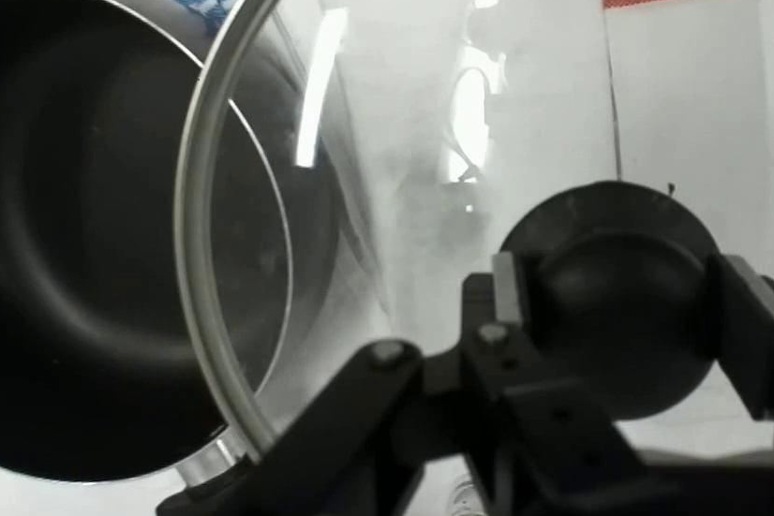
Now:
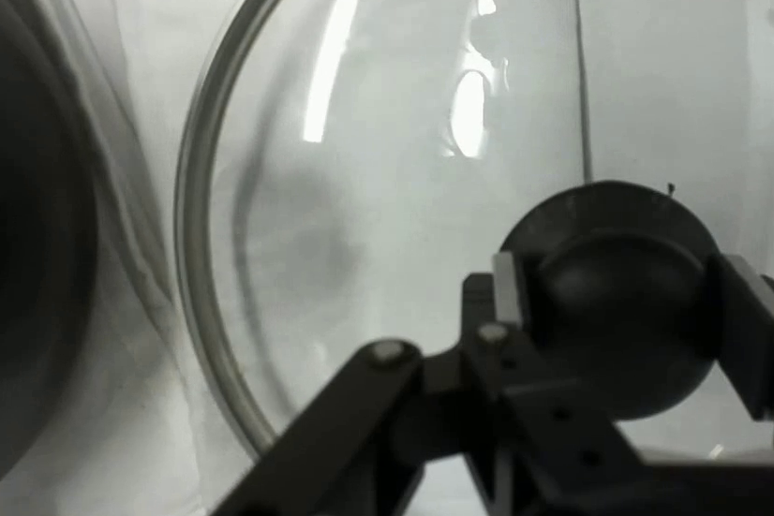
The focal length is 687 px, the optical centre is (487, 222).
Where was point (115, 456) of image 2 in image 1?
[337, 348]
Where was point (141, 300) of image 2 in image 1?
[354, 252]
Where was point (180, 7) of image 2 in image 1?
[378, 79]
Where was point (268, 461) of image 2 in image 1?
on the gripper
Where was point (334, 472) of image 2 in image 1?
on the gripper
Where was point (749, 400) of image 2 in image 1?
on the gripper
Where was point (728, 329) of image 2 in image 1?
on the gripper
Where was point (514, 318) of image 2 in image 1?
on the gripper
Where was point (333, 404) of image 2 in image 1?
on the gripper
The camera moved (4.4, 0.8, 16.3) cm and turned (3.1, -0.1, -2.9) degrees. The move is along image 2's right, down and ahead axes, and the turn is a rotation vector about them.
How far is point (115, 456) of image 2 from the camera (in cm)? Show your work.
Match in image 1: (337, 348)
Lens distortion: small
With the camera's turn undone = (337, 348) rotated by (-3.1, 0.1, 2.9) degrees = (329, 379)
Parallax in x = 329 − 115 = 214 px
Pixels from centre = 329 − 487 = -158 px
Depth = (focal length × move right − pixels from centre × move ahead) ÷ parallax = (687 × 4.4 − (-158) × 16.3) ÷ 214 = (3022.8 − (-2575.4)) ÷ 214 = 5598.2 ÷ 214 = 26.2 cm
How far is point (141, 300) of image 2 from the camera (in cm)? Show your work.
Match in image 1: (354, 252)
Lens distortion: small
With the camera's turn undone = (354, 252) rotated by (-3.1, 0.1, 2.9) degrees = (352, 283)
Parallax in x = 352 − 141 = 211 px
Pixels from centre = 352 − 487 = -135 px
Depth = (focal length × move right − pixels from centre × move ahead) ÷ parallax = (687 × 4.4 − (-135) × 16.3) ÷ 211 = (3022.8 − (-2200.5)) ÷ 211 = 5223.3 ÷ 211 = 24.8 cm
